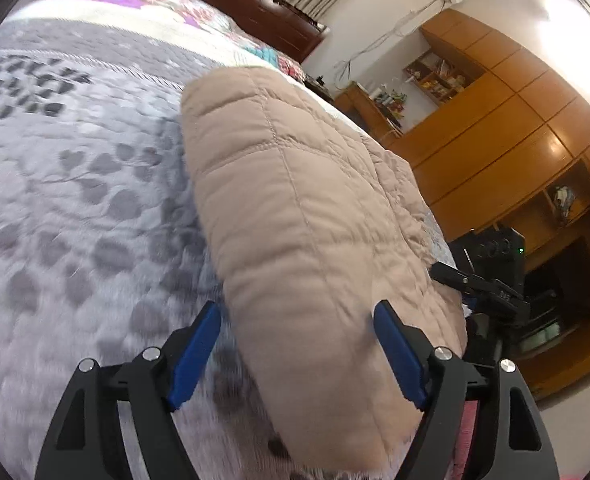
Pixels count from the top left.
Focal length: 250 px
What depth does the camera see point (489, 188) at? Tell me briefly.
Relative to the camera, point (489, 188) sits at a depth of 142.4 centimetres.
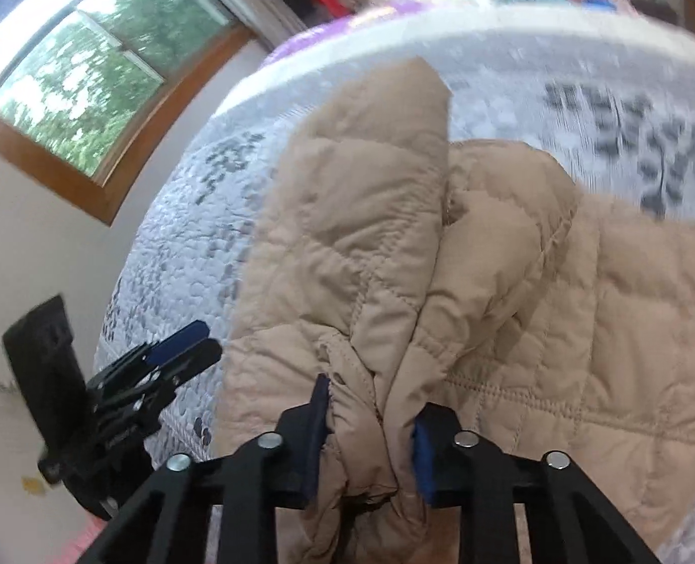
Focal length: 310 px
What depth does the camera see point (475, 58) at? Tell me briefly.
Relative to the camera, point (475, 58) sits at a depth of 29.2 centimetres.
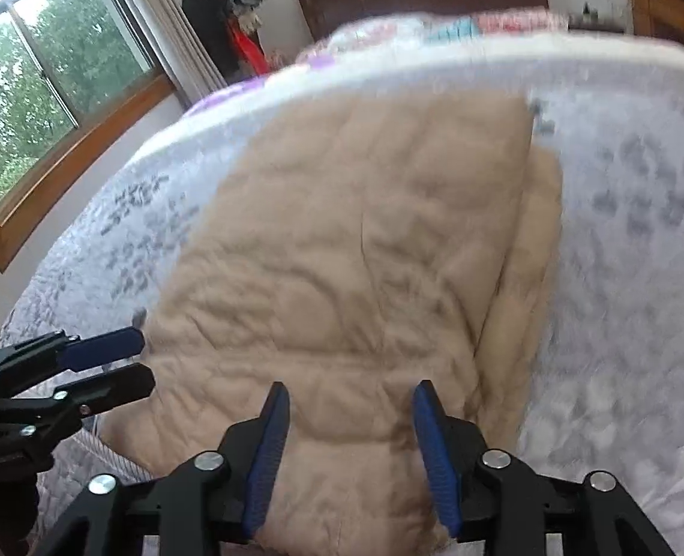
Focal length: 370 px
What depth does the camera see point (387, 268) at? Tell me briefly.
Relative to the camera, point (387, 268) sits at a depth of 15.3 centimetres.
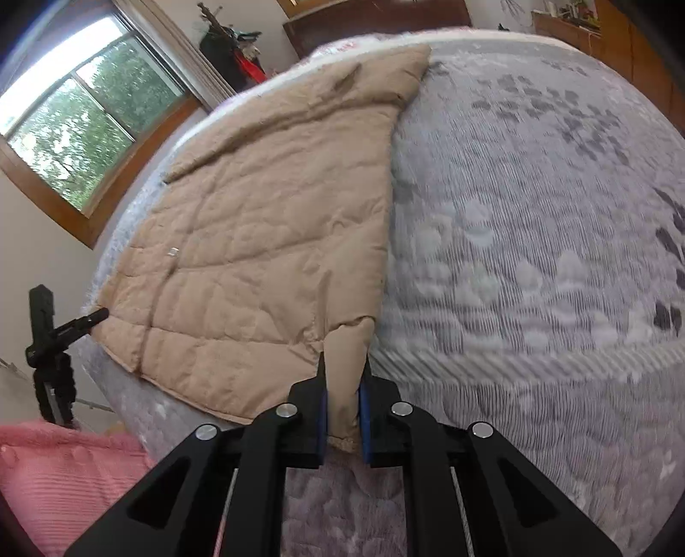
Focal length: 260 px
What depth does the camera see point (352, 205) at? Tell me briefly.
Relative to the camera, point (352, 205) sits at a depth of 16.7 centimetres.
